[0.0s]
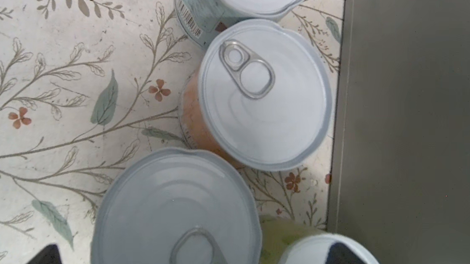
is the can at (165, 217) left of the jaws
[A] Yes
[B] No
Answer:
A
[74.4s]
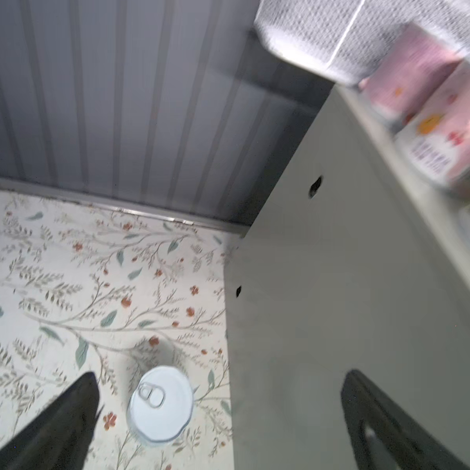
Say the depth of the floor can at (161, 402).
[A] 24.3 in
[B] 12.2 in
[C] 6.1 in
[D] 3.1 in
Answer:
B
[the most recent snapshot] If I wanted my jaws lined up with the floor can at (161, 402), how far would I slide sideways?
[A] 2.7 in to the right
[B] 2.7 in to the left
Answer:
B
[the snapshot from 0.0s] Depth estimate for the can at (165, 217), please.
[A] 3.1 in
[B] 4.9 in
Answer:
B
